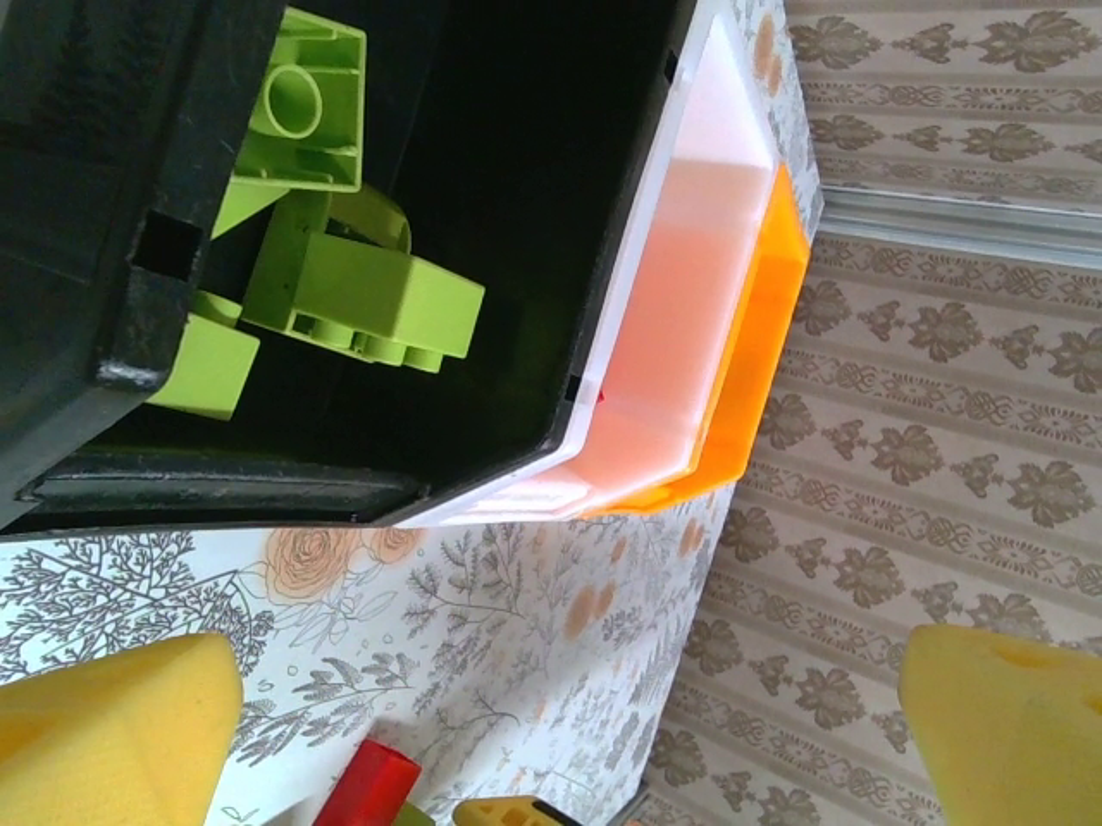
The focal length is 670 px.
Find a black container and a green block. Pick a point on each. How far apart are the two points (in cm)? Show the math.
Black container: pixel (513, 112), depth ≈ 19.8 cm
Green block: pixel (204, 386), depth ≈ 13.5 cm
Offset across the image ≈ 10.2 cm
Depth offset = 19.8 - 13.5 = 6.3 cm
Straight-line distance = √(offset across the image² + depth offset²) = √(10.2² + 6.3²) = 12.0 cm
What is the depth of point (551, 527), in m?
0.375
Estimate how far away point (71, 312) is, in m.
0.078
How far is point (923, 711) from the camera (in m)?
0.089
